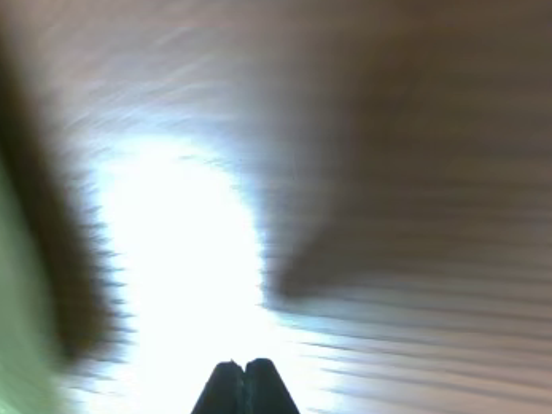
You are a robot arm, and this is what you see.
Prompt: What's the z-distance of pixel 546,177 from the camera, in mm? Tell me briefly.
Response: Along the camera's viewing axis, pixel 546,177 is 94 mm out.

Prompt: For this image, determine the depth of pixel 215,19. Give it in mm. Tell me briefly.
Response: The camera sees pixel 215,19 at a depth of 92 mm.

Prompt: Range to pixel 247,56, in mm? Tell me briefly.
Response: In this image, the depth of pixel 247,56 is roughly 93 mm.

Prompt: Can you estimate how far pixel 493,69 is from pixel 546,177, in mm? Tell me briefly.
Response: As the crow flies, pixel 546,177 to pixel 493,69 is 22 mm.

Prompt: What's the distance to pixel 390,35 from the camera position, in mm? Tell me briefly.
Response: Relative to the camera, pixel 390,35 sits at a depth of 89 mm.

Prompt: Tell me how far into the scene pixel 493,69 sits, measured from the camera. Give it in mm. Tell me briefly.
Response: From the lens, pixel 493,69 is about 89 mm away.

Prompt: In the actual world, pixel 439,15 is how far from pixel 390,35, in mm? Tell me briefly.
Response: Measured point to point, pixel 439,15 and pixel 390,35 are 8 mm apart.

